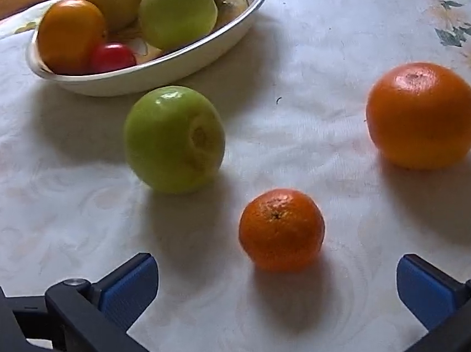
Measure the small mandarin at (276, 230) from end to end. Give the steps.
Real size ≈ 3.5 cm
Opposite edges: (238, 230), (324, 230)
Size in the image = 324 − 238 = 86 px
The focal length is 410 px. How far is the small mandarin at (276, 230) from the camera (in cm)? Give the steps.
Depth = focal length × real size ÷ size in the image = 410 × 3.5 ÷ 86 = 16.7 cm
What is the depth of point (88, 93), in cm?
25.0
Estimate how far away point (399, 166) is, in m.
0.197
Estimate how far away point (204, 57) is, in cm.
24.6
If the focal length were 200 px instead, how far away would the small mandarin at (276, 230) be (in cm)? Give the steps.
Depth = focal length × real size ÷ size in the image = 200 × 3.5 ÷ 86 = 8.1 cm
